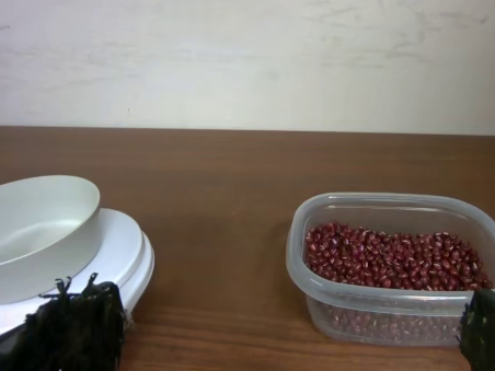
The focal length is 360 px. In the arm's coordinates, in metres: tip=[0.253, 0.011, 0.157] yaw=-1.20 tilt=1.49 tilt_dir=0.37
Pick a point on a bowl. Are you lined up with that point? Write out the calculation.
Bowl: pixel (24, 235)
Where the gripper would land if lowered straight down: below the picture
Gap right in the picture ~ -0.250 m
Gap up in the picture ~ 0.180 m
Picture right, in the arm's axes = (cos(yaw), sin(yaw)) = (cos(-1.20), sin(-1.20)) = (0.362, -0.932)
Picture up, in the arm's axes = (-sin(yaw), cos(yaw)) = (0.932, 0.362)
Move = gap right * picture right + gap up * picture up = -0.250 * (0.362, -0.932) + 0.180 * (0.932, 0.362) = (0.077, 0.298) m
Target = tip + move = (0.253, 0.011) + (0.077, 0.298) = (0.330, 0.309) m
Length of the move = sqrt(0.077**2 + 0.298**2) = 0.308 m
Lined up (within 0.02 m)? 0.308 >= 0.02, so no
